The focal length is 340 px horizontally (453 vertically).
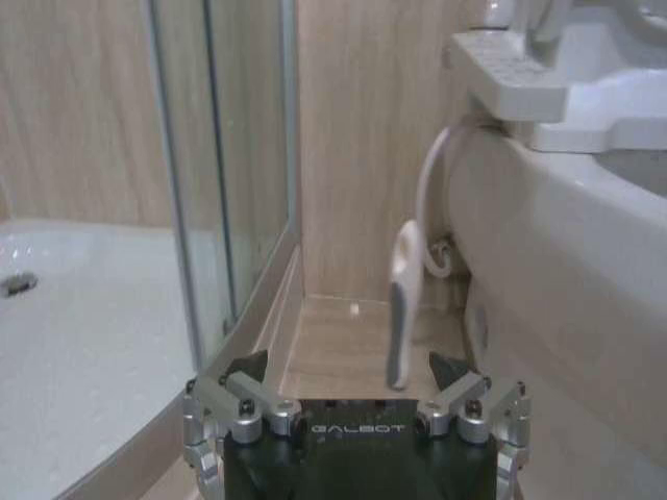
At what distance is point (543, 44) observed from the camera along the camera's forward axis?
461mm

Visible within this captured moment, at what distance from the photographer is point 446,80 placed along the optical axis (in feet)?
2.576

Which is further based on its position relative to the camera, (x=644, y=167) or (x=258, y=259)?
(x=258, y=259)

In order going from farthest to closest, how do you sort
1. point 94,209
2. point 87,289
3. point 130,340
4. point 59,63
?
point 94,209
point 59,63
point 87,289
point 130,340

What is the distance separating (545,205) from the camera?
0.396m

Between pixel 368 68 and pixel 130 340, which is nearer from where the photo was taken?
pixel 130 340

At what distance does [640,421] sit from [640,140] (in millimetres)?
287

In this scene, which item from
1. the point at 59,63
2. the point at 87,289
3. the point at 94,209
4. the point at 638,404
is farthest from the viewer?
the point at 94,209

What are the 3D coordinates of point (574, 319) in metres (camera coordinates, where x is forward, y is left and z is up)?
(0.364, -0.259, -0.054)

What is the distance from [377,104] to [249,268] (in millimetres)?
438

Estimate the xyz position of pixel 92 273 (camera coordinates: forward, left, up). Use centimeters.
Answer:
(79.4, 57.8, -3.5)

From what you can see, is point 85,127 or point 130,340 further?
point 85,127

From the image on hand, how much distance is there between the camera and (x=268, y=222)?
2.581 ft

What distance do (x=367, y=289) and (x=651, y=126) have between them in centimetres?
60.6

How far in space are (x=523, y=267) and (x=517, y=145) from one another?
129 mm

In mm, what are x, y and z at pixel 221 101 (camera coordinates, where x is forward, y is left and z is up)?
(441, 151, 149)

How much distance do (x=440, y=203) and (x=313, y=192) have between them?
31.6 centimetres

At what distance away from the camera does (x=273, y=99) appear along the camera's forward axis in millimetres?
759

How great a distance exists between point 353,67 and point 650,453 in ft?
2.358

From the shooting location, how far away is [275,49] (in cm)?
74.1

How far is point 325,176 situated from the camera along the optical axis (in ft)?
2.802

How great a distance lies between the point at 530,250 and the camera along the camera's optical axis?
42.7 cm

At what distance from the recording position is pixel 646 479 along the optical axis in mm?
326
